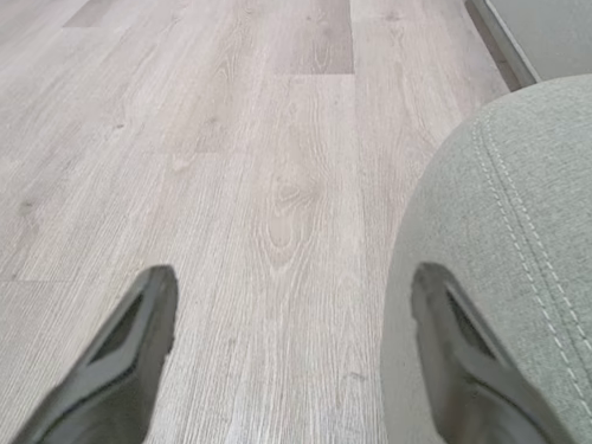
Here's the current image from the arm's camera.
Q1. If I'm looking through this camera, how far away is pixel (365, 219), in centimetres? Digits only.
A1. 81.7

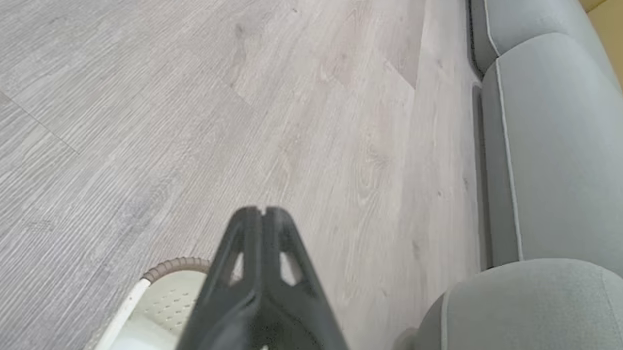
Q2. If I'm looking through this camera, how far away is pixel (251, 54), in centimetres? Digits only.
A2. 92.7

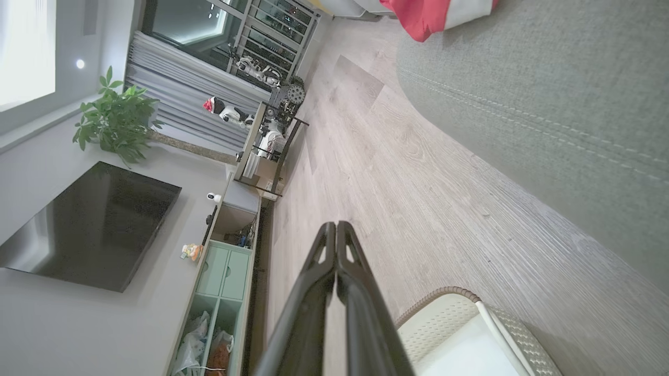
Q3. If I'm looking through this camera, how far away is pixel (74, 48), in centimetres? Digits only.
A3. 275.0

